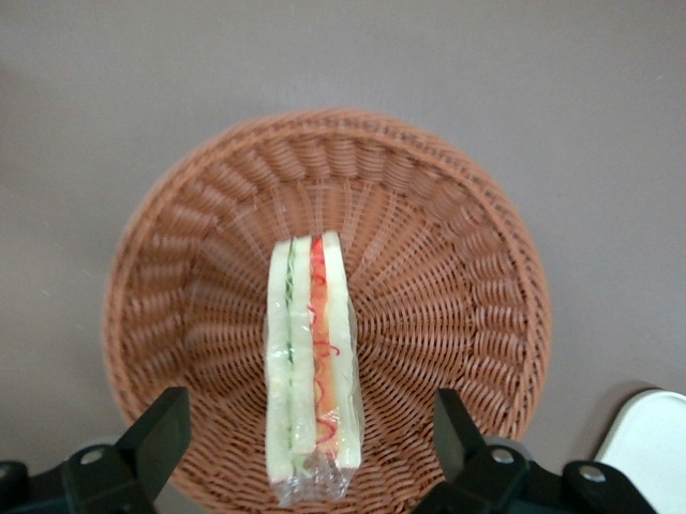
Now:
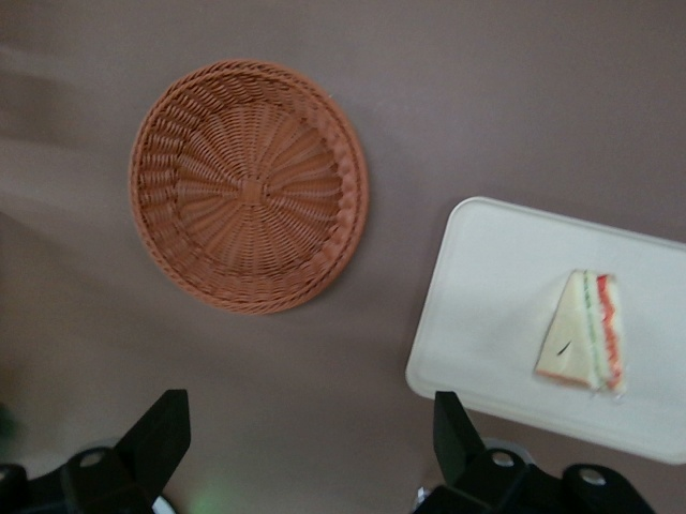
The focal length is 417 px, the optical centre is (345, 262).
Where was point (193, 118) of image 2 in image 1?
[249, 186]
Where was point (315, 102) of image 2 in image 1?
[494, 218]
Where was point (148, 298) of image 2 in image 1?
hidden
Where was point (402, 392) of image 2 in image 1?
out of view
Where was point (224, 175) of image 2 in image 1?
hidden
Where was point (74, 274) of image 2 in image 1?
out of view
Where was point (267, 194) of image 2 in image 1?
hidden
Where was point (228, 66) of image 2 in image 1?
[349, 122]
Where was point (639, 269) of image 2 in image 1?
out of view
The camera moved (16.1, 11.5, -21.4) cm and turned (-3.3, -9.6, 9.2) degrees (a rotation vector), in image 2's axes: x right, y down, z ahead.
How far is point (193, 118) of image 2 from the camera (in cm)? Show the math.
In image 1: (249, 186)
Lens distortion: small
With the camera's turn undone = (249, 186) rotated by (3.3, 9.6, -9.2) degrees = (307, 174)
Parallax in x = 307 - 193 = 114 px
Pixels from centre = 307 - 345 = -38 px
Depth = (focal length * move right - pixels from centre * move ahead) / parallax = (417 * 16.1 - (-38) * (-21.4)) / 114 = (6713.7 - 813.2) / 114 = 5900.5 / 114 = 51.8 cm
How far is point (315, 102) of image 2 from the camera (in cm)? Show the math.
In image 1: (494, 218)
Lens distortion: small
With the camera's turn undone = (494, 218) rotated by (3.3, 9.6, -9.2) degrees = (568, 158)
Parallax in x = 568 - 315 = 253 px
Pixels from centre = 568 - 345 = 223 px
Depth = (focal length * move right - pixels from centre * move ahead) / parallax = (417 * 16.1 - 223 * (-21.4)) / 253 = (6713.7 - (-4772.2)) / 253 = 11485.9 / 253 = 45.4 cm
